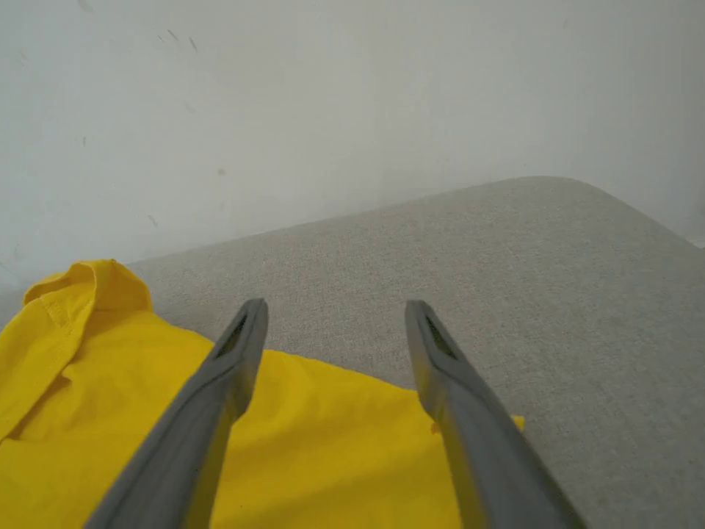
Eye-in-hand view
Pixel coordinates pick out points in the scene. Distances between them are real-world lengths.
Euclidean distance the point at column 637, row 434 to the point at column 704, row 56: 55.7 centimeters
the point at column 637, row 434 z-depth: 18.1 centimeters
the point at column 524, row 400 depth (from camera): 20.5 centimeters
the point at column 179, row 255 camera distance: 40.9 centimeters
